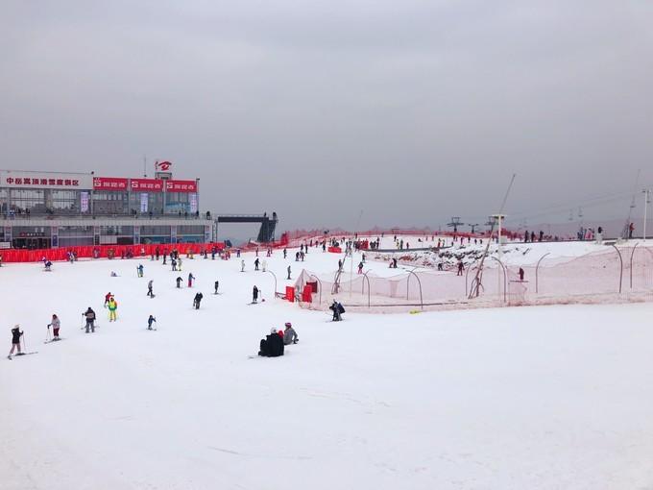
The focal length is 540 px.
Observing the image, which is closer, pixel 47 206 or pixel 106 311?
pixel 106 311

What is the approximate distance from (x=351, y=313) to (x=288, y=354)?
8533 mm

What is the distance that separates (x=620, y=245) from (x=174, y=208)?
5430 cm

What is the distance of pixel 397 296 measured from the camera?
2898 centimetres

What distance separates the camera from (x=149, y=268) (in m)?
48.2

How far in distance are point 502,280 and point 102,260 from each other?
39773 millimetres

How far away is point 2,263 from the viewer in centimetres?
4953

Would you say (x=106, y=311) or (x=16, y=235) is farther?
(x=16, y=235)

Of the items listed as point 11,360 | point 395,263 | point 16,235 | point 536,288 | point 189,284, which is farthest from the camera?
point 16,235

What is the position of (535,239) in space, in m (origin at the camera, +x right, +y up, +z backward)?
(24.61, 0.62, -64.12)

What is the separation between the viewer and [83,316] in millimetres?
28406

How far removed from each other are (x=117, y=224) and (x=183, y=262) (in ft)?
60.8

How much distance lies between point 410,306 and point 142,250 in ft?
130

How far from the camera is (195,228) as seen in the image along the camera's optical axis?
7206 cm

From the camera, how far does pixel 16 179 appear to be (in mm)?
63969

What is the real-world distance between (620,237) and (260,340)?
38.1 m

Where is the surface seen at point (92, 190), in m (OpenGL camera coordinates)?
(-29.60, 6.87, -68.88)

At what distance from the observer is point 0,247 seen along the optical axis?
57812 mm

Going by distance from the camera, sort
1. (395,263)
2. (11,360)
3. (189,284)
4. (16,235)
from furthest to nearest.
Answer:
(16,235), (395,263), (189,284), (11,360)

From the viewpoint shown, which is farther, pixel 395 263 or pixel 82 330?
pixel 395 263

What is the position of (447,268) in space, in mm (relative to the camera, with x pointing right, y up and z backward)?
(10956, -2139, -49469)

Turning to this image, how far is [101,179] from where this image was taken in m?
69.6

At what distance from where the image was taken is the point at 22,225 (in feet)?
198
